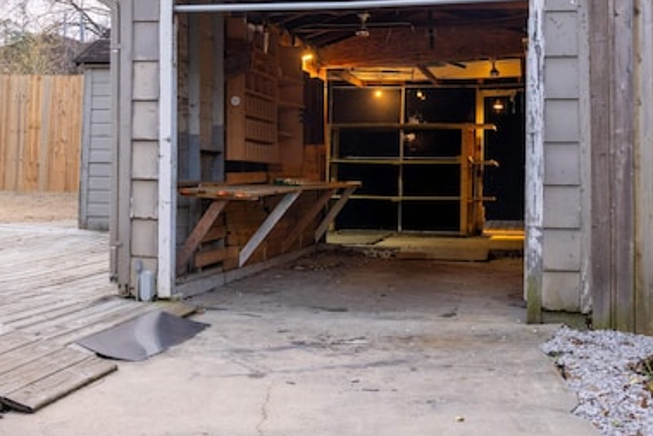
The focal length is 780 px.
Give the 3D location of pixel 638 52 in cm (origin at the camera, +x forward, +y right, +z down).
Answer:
(440, 178, -94)

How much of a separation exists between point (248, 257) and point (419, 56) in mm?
3565

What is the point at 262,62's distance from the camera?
7.59 meters

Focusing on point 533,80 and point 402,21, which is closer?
point 533,80

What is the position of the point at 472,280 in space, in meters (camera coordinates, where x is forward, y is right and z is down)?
(7.15, 1.33, 0.56)

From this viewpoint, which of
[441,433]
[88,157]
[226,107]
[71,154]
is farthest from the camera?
[71,154]

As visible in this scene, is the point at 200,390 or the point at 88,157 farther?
the point at 88,157

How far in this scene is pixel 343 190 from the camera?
31.9 ft

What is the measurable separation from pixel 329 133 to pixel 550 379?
28.3ft

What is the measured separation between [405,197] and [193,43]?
6.59 meters

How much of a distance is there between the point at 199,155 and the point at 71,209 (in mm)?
7593

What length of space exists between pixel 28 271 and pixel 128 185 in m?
1.81

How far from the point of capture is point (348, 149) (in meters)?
12.3

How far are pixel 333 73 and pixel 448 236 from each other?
119 inches

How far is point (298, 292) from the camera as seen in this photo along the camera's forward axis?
644 centimetres

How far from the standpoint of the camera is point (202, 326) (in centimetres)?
502

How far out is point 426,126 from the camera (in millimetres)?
11829

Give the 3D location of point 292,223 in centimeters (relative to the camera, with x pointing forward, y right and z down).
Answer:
(859, -37, 5)

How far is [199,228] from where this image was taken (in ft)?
18.9

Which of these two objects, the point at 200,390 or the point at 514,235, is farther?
the point at 514,235

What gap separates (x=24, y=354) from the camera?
3.90 m

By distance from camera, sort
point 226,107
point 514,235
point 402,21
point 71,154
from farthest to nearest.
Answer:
point 71,154 > point 514,235 > point 402,21 > point 226,107

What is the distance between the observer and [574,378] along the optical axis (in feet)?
12.3
